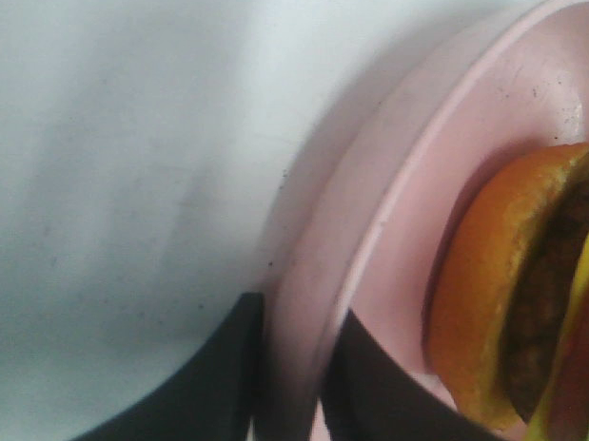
Question: Tell me how far into the scene point (x=172, y=273) sits, measured from the camera. In millimeters, please. Answer in JSON.
Answer: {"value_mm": 103}

Question: Need to know the nearer one: point (x=308, y=279) or point (x=122, y=426). Answer in JSON.
Answer: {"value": "point (x=122, y=426)"}

Question: Could you tell me how far apart point (x=138, y=262) and point (x=172, y=273) really are (millimeters)? Answer in JSON.
Answer: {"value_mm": 8}

